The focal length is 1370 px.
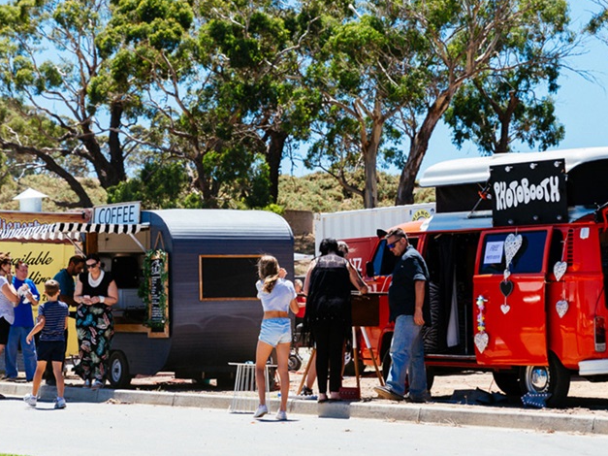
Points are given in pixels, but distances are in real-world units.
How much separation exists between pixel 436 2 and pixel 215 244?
22.0 metres

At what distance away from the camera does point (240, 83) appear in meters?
42.2

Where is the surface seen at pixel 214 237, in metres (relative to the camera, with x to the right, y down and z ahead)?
(-1.19, 0.12, 18.29)

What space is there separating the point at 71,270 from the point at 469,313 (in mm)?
5931

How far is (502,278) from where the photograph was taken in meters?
14.4

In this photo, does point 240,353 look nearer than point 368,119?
Yes

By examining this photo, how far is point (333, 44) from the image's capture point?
3958 centimetres

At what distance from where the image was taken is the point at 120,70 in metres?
43.7

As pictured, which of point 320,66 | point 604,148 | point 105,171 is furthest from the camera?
point 105,171

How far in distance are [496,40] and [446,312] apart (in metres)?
25.7

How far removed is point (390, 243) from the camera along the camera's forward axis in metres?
14.7

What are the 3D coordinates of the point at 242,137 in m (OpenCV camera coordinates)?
(-1.98, -2.94, 44.43)

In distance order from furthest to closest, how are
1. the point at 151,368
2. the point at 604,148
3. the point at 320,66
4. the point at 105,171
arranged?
1. the point at 105,171
2. the point at 320,66
3. the point at 151,368
4. the point at 604,148

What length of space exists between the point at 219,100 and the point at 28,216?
73.8ft

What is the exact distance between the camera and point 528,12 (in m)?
39.9

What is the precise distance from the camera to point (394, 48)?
39.6 meters

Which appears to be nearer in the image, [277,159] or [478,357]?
[478,357]

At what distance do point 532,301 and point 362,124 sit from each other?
28.6 m

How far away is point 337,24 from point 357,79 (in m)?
2.43

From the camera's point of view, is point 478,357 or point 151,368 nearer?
point 478,357

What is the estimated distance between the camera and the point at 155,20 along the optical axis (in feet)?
142

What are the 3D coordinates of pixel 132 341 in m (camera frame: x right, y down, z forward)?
(-2.29, 1.51, 18.20)

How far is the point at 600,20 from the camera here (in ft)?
134
